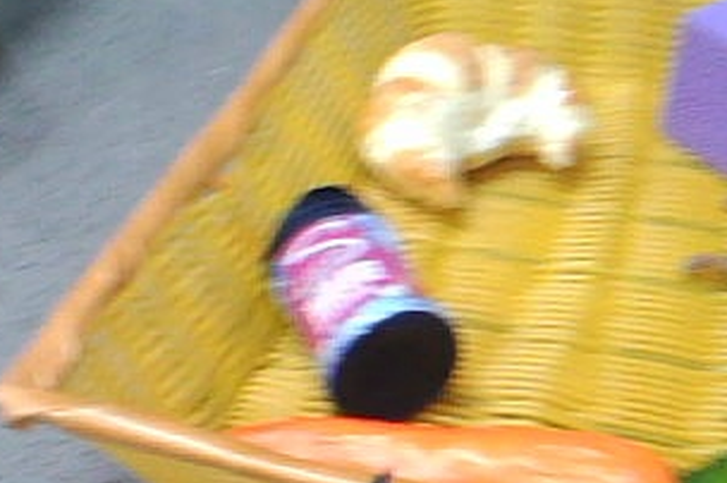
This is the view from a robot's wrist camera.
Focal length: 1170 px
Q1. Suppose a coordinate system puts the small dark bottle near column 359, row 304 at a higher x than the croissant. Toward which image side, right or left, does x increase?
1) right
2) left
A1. 2

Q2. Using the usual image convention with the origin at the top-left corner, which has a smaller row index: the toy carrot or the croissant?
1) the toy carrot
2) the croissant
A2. 2

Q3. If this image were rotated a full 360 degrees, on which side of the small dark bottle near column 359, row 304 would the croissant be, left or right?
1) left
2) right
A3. 2

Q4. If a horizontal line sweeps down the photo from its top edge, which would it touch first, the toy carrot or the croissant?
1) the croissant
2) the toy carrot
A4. 1

